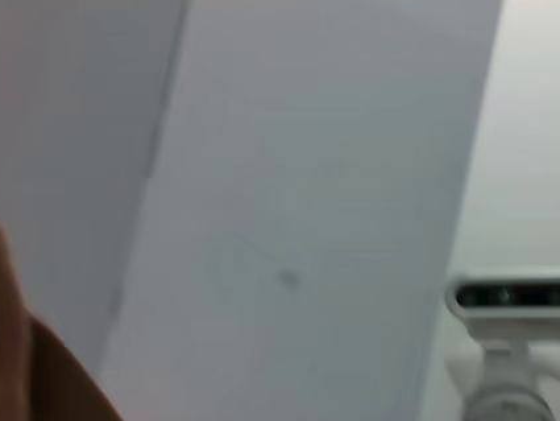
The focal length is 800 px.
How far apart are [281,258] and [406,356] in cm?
17.6

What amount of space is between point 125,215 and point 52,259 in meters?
0.114

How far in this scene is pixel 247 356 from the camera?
853 mm

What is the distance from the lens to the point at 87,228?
0.793 m

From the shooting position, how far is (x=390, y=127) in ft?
2.905

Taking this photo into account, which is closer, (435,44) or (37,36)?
(37,36)

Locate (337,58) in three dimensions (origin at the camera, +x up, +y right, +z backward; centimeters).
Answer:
(16.6, 6.4, -88.5)

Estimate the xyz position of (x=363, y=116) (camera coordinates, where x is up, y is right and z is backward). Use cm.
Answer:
(10.3, 9.1, -88.2)

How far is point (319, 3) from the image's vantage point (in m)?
0.889

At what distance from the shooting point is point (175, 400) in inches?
32.84

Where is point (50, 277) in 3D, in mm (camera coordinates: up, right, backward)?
(-63, -212, -752)

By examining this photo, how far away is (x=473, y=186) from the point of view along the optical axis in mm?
1017

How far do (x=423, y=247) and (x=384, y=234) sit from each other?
0.155ft

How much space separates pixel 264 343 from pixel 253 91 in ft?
0.888

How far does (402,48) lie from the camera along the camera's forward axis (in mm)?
897

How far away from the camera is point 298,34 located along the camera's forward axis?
88.2 centimetres

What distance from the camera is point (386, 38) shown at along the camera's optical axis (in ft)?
2.937

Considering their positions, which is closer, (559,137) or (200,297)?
(200,297)

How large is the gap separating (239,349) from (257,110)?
10.10 inches

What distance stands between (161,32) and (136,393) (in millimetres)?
394
